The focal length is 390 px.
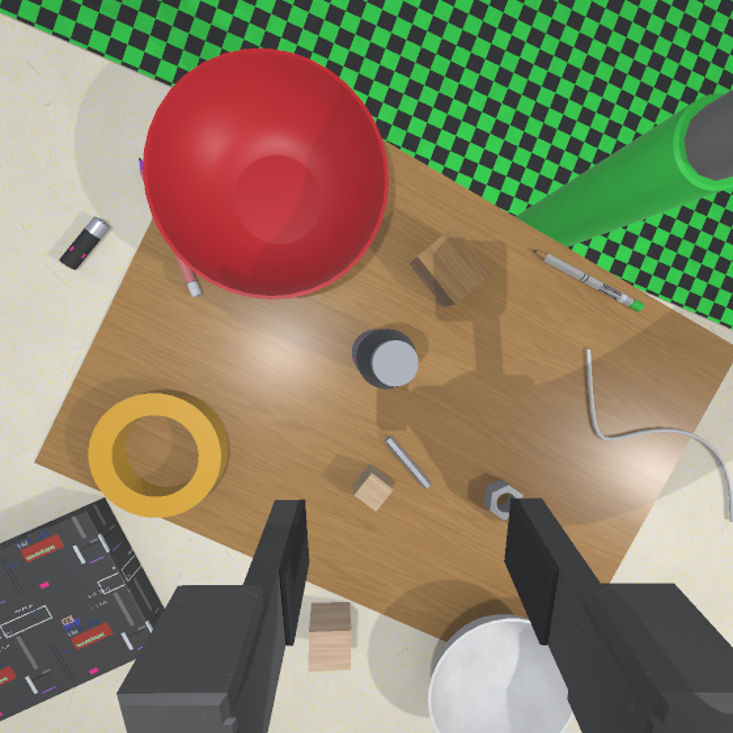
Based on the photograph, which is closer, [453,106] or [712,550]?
[712,550]

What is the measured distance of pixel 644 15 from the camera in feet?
3.818

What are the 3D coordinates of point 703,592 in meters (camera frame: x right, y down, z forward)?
(0.379, 0.254, 0.445)

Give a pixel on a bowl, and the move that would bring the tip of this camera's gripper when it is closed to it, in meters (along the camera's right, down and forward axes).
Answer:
(266,173), offset (-0.104, -0.226, 0.248)

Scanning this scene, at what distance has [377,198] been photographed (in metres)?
0.332

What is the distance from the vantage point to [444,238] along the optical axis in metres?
0.346

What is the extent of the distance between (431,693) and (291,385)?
32.4cm

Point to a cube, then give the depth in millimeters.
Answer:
[372, 487], 373 millimeters

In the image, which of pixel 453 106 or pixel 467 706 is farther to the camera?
pixel 453 106

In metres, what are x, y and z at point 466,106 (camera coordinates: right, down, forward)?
(0.291, -0.754, 1.146)

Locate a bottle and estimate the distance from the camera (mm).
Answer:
(386, 359), 255 mm

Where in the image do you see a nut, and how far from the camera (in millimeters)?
[494,494], 395 millimeters

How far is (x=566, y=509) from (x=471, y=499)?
0.104 meters

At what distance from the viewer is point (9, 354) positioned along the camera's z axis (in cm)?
36.5

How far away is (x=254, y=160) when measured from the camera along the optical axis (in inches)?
14.24

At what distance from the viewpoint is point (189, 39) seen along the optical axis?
1073 mm

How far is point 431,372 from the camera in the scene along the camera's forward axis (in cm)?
39.6

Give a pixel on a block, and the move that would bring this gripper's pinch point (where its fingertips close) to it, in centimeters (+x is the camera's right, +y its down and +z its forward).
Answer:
(450,267), offset (6.3, -13.5, 23.3)

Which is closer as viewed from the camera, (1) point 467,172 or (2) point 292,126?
(2) point 292,126

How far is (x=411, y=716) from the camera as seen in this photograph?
0.429m

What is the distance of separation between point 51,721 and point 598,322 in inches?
27.04

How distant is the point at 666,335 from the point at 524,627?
340 mm
